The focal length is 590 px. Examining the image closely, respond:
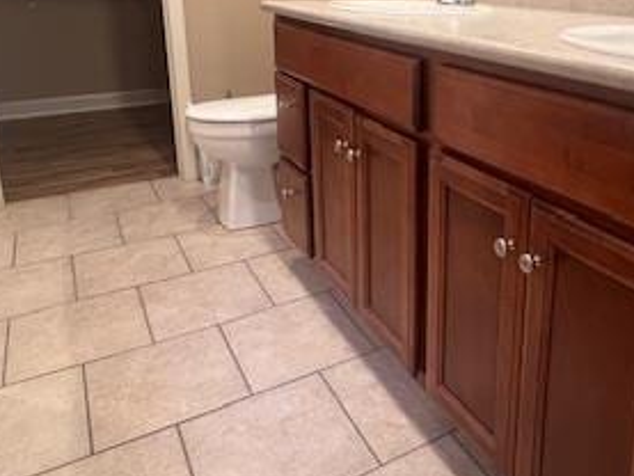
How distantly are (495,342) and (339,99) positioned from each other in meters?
0.68

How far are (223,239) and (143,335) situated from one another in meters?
0.58

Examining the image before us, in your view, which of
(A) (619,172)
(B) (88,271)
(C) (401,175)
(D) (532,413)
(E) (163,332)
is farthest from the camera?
(B) (88,271)

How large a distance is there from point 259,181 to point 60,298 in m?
0.75

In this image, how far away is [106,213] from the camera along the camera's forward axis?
8.43 ft

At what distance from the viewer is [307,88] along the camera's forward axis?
5.15ft

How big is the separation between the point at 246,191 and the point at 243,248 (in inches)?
9.7

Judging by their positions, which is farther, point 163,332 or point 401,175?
point 163,332

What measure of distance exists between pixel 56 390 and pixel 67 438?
18cm

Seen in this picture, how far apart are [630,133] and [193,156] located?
2389 millimetres

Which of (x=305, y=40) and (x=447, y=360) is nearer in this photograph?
(x=447, y=360)

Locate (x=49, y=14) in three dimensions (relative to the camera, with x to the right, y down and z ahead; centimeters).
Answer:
(-167, -147, 393)

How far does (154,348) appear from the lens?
174 cm

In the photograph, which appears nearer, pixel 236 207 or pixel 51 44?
pixel 236 207

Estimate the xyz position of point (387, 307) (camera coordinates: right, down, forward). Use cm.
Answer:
(18, 15, 138)

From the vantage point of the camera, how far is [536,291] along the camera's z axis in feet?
2.86

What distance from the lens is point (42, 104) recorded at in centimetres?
410

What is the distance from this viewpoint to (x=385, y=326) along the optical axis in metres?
1.41

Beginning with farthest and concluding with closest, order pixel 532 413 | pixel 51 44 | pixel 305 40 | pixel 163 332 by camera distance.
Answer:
1. pixel 51 44
2. pixel 163 332
3. pixel 305 40
4. pixel 532 413

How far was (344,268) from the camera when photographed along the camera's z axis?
1.56 meters

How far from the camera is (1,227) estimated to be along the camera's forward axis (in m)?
2.51

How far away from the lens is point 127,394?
1592 mm

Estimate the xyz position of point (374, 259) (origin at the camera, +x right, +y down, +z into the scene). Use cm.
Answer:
(15, 4, 140)
